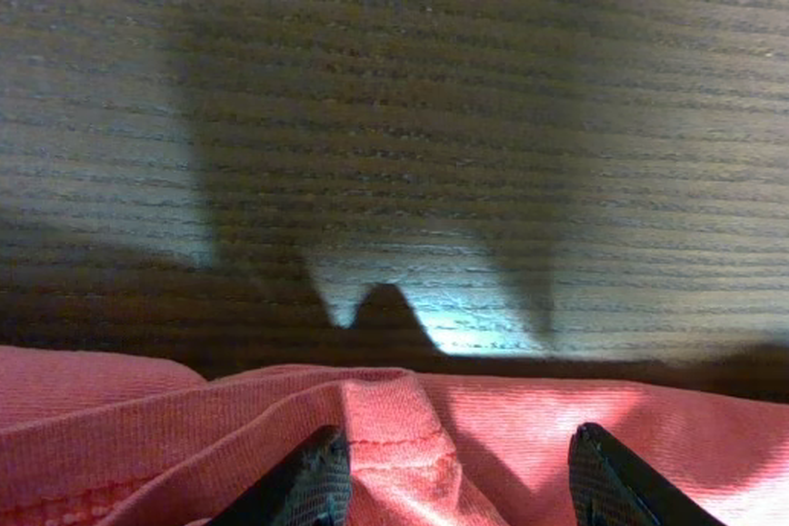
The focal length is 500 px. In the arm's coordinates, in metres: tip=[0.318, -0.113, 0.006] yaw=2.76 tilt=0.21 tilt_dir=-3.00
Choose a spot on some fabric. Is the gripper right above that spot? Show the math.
Fabric: pixel (109, 471)
Where the gripper would land: (453, 447)
Error right in the picture ≈ -0.057 m
Error up in the picture ≈ 0.007 m (measured parallel to the ground, though from here the point appears below the landing spot)
Picture right, in the arm's axes = (cos(yaw), sin(yaw)) = (cos(2.76), sin(2.76)) = (-0.928, 0.372)
Picture up, in the arm's axes = (-sin(yaw), cos(yaw)) = (-0.372, -0.928)
Move = error right × picture right + error up × picture up = -0.057 × (-0.928, 0.372) + 0.007 × (-0.372, -0.928) = (0.050, -0.028) m
New position = tip + move = (0.318, -0.113) + (0.050, -0.028) = (0.368, -0.141) m
Distance to move = √(0.050² + (-0.028)²) = 0.057 m
Lined up (within 0.02 m)? 0.057 ≥ 0.02, so no
